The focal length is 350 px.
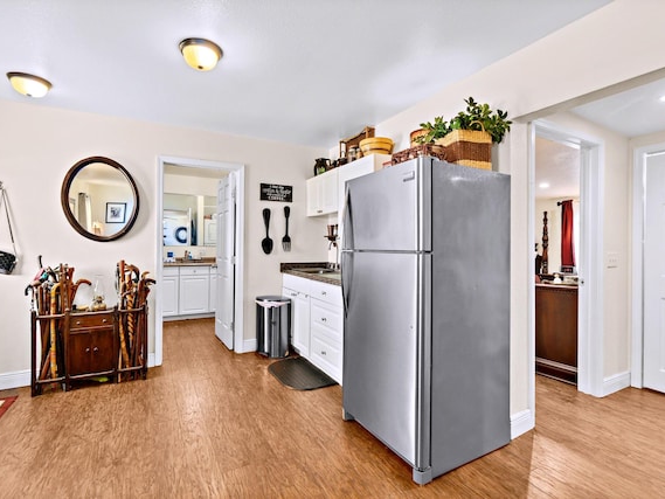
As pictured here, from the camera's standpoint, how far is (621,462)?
203 centimetres

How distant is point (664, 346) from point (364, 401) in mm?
2809

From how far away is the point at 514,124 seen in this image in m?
2.24

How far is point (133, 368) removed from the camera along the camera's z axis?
3.06 metres

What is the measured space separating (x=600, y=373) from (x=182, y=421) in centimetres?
332

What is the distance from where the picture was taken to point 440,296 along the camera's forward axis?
1858 mm

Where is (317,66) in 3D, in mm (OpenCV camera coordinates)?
(-106, -1239, 2342)

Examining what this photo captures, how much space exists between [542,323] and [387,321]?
2343 mm

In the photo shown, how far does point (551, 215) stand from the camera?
764cm

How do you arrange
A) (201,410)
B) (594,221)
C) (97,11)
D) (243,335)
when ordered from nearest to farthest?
(97,11)
(201,410)
(594,221)
(243,335)

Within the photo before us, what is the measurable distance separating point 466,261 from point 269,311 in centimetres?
238

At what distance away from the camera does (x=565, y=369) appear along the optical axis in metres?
3.28

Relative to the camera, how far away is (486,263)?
2.07 metres

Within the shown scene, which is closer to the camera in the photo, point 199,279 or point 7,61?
point 7,61

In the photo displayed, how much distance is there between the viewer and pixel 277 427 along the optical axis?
7.62 ft

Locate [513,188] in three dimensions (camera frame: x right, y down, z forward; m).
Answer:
(1.16, -0.39, 2.26)

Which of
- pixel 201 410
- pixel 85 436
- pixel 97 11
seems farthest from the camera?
pixel 201 410

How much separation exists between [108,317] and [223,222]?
5.65ft

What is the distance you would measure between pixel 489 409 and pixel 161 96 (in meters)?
3.30

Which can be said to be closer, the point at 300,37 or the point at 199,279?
the point at 300,37

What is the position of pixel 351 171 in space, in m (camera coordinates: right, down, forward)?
(0.18, -0.77, 3.40)

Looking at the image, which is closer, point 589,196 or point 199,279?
point 589,196

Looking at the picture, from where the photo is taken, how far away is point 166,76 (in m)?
2.49
